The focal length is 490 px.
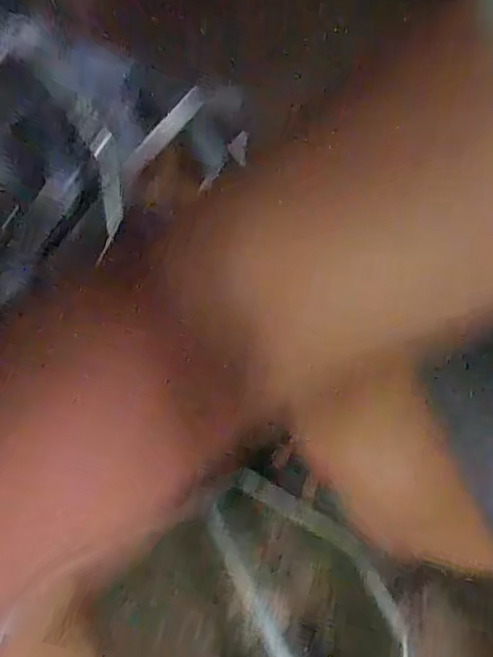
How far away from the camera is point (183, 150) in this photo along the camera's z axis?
2.760 ft

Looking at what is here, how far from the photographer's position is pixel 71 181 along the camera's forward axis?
2.096ft

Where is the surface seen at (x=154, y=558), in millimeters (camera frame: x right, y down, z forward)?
(-121, 302, 648)

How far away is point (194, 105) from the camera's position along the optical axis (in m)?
0.79

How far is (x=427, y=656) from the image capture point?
0.61m

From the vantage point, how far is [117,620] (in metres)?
0.61

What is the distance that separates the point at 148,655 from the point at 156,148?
2.461 feet

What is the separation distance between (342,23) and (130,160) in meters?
0.42

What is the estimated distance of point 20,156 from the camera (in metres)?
0.61

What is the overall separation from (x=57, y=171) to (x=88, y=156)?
44 millimetres

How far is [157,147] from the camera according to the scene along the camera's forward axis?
0.83 meters

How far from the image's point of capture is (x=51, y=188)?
2.071 feet

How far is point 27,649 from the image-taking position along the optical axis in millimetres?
582

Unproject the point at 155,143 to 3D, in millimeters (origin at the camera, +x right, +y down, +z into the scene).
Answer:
(-156, -318, 831)

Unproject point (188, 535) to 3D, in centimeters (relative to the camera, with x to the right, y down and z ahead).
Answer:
(-7.8, 27.9, 66.6)
